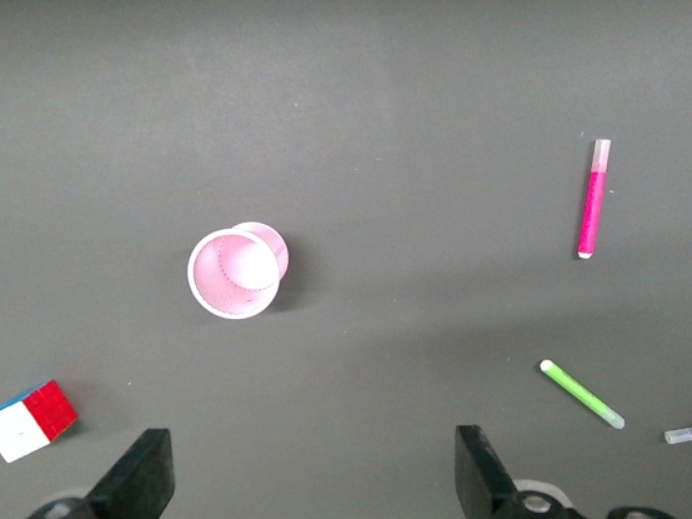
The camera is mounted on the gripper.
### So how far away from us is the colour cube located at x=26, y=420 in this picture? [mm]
around 545 millimetres

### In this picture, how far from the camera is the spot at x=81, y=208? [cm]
around 56 centimetres

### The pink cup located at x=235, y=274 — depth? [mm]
around 560 millimetres

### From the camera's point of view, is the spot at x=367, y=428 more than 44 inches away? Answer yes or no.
no

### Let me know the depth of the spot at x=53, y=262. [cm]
around 57 centimetres

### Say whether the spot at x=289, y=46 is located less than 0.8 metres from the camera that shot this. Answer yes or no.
yes

